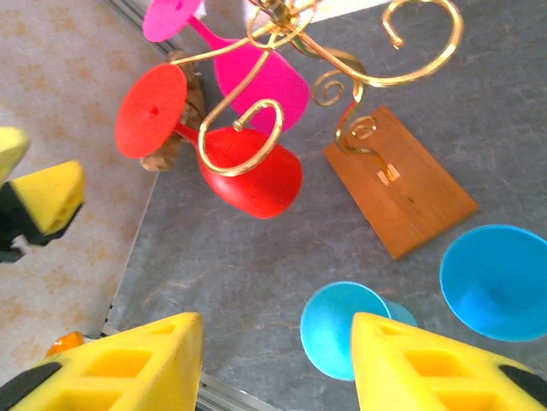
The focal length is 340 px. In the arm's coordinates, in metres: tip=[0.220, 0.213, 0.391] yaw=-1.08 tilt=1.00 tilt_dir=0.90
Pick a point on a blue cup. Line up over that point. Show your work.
Blue cup: at (494, 265)
Spot straight below the gripper: (448, 346)
Gap right in the picture ≈ 0.063 m
Gap up in the picture ≈ 0.064 m
Picture right, in the arm's axes = (cos(yaw), sin(yaw)) = (cos(-1.08), sin(-1.08)) = (0.471, -0.882)
Picture up, in the arm's axes = (-sin(yaw), cos(yaw)) = (0.882, 0.471)
Move = gap right × picture right + gap up × picture up = 0.063 × (0.471, -0.882) + 0.064 × (0.882, 0.471) = (0.086, -0.025) m
Target = tip + move = (0.220, 0.213) + (0.086, -0.025) = (0.306, 0.188) m
Distance to move = √(0.086² + (-0.025)²) = 0.090 m
Lined up before moving (within 0.02 m)? 0.090 ≥ 0.02, so no
